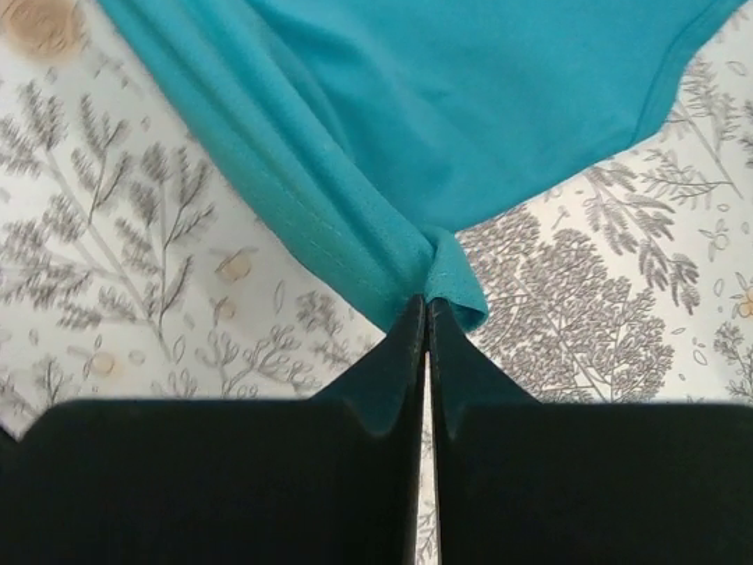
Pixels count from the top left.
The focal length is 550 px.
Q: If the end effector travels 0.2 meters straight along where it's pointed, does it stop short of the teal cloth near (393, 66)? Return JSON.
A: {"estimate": false}
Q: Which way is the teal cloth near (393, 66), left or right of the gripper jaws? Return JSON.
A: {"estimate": "left"}
